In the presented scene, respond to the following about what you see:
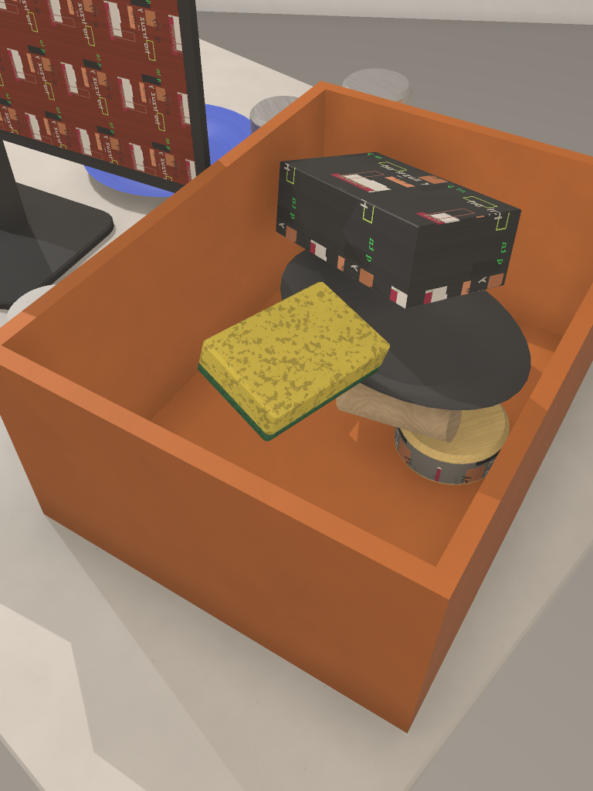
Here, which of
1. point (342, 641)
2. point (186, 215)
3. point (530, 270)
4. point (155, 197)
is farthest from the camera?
point (155, 197)

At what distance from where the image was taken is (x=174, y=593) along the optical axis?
52.1 centimetres

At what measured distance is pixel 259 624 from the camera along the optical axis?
0.474 metres

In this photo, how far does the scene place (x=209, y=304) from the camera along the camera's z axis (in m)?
0.631

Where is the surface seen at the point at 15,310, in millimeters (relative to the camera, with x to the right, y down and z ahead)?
(-204, -62, 550)

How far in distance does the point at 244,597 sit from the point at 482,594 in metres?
0.171

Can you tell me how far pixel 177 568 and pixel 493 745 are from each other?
2.809 feet

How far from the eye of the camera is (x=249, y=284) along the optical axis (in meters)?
0.678

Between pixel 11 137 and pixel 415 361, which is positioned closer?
pixel 415 361

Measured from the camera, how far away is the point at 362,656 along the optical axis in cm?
42.2

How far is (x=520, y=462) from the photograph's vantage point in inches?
15.12

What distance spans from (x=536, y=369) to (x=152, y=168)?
36.7cm

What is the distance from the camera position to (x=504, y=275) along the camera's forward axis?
1.903 feet

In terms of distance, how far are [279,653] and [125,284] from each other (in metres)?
0.267

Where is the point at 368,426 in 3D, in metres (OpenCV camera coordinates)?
(0.059, 0.026, 0.618)

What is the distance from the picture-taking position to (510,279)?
682mm

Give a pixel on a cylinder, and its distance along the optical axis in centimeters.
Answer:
(400, 412), 55.2 centimeters

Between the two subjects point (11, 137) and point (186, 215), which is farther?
point (11, 137)
